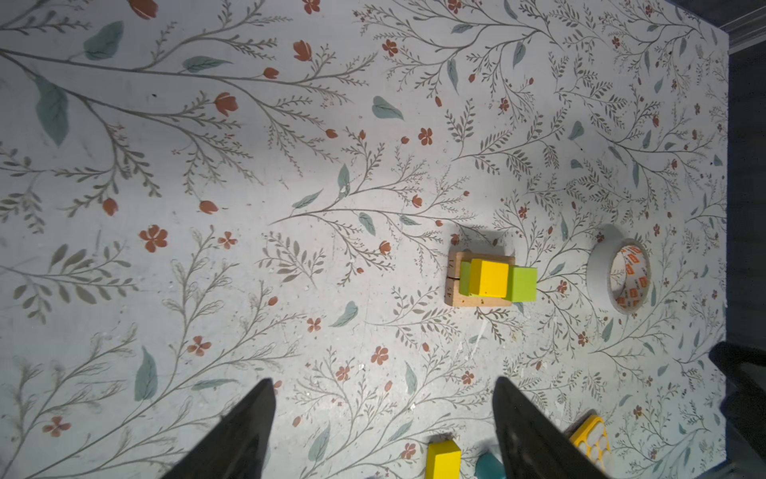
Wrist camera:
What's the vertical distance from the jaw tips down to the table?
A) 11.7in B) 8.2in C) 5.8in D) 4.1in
C) 5.8in

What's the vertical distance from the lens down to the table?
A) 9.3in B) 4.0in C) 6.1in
A) 9.3in

